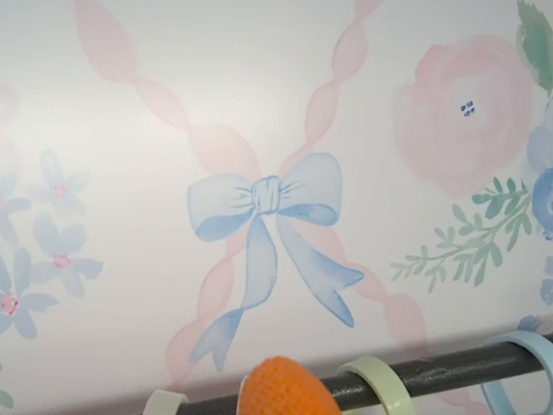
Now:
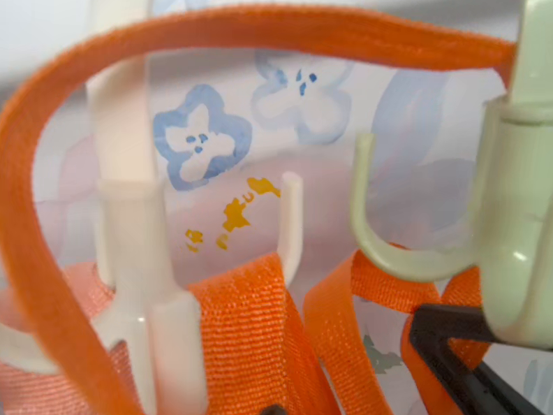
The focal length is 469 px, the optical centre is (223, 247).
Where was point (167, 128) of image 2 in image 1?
out of view
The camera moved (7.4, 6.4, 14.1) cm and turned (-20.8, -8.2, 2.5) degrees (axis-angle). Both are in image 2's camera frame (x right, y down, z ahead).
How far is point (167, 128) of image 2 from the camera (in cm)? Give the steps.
Match in image 1: out of view, so can't triangulate
Estimated depth: about 28.9 cm
